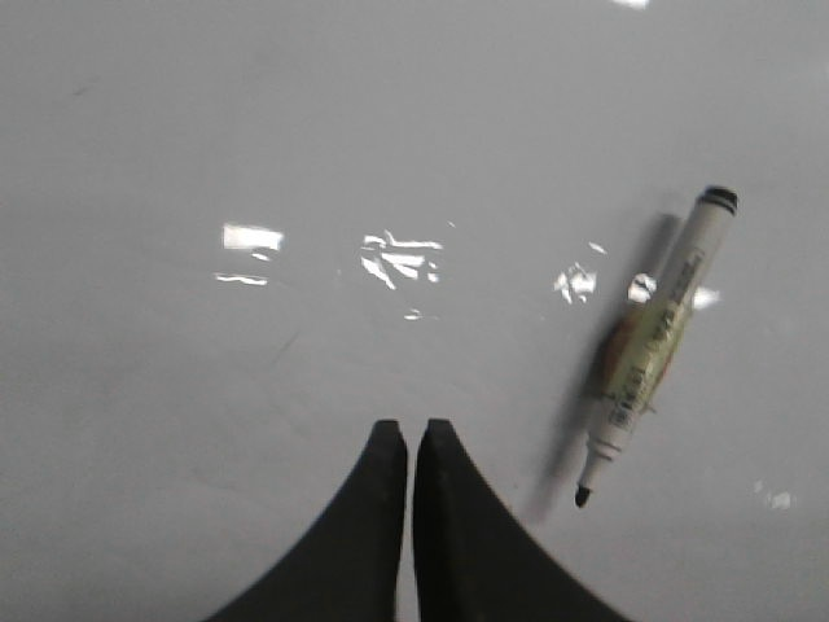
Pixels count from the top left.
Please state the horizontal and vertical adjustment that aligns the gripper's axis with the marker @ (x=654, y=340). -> Right 0.090 m, down 0.030 m.
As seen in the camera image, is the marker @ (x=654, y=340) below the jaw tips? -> No.
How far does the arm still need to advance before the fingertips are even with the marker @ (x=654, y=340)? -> 0.115 m.
